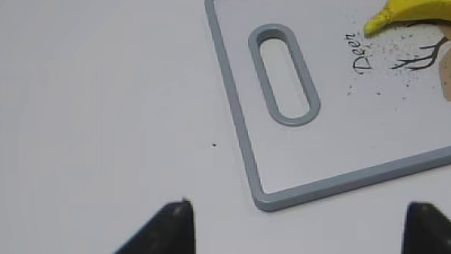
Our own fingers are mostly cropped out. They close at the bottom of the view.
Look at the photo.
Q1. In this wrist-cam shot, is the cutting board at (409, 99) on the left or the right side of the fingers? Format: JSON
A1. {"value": "right"}

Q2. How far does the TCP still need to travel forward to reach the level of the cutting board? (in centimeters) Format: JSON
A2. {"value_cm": 29.1}

